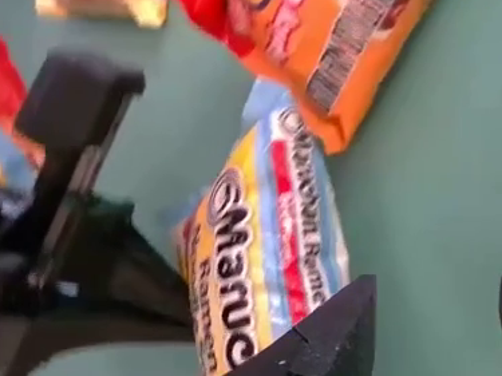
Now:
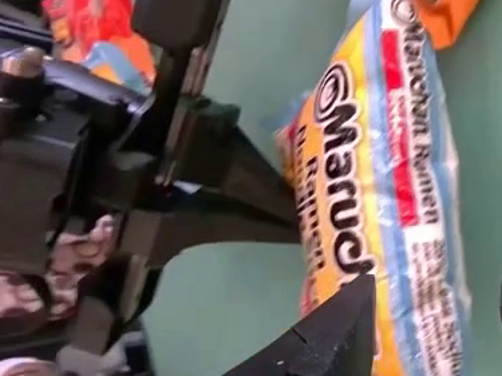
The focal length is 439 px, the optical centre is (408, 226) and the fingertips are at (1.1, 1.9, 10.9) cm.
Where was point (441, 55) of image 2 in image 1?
[331, 160]
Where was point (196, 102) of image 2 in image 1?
[83, 200]
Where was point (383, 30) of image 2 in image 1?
[272, 140]
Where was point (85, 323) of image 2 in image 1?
out of view
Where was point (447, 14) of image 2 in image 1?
[338, 124]
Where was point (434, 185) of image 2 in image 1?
[324, 281]
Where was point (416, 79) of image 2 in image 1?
[305, 183]
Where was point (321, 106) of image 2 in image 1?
[215, 208]
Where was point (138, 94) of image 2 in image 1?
[16, 195]
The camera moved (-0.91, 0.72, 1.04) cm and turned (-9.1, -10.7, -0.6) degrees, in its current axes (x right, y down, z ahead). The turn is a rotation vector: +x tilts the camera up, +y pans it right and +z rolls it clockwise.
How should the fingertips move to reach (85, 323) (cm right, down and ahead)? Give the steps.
Match in image 1: out of view, so can't triangulate
Depth by eye ≈ 21.3 cm
Right of the camera ≈ -15.9 cm
Down from the camera ≈ 4.7 cm
Offset = (right, down, depth) − fingertips = (-15.9, 4.7, 21.3) − (1.1, 1.9, 10.9) = (-17.0, 2.8, 10.4) cm
Is that point where the fingertips would close? no
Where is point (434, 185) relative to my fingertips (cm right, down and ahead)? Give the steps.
Match in image 1: (324, 281)
Lens distortion: small
With the camera's turn undone = (324, 281) rotated by (9.1, 10.7, 0.6) degrees = (407, 210)
Shift in x = 407 − 434 = -27 px
Pixels from centre = 407 − 408 = -1 px
Depth = (focal length × move right − pixels from centre × move ahead) / shift = (439 × (-0.91) − (-1) × 1.04) / (-27) = (-399.49 − (-1.04)) / (-27) = -398.45 / (-27) = 14.8 cm
Right of the camera = (x − centre x) × depth / focal length = (434 − 408) × 14.8 / 439 = 0.9 cm
Down from the camera = (y − centre y) × depth / focal length = (185 − 226) × 14.8 / 439 = -1.4 cm
Offset = (right, down, depth) − fingertips = (0.9, -1.4, 14.8) − (1.1, 1.9, 10.9) = (-0.2, -3.3, 3.9) cm
Is that point where the fingertips would close? no
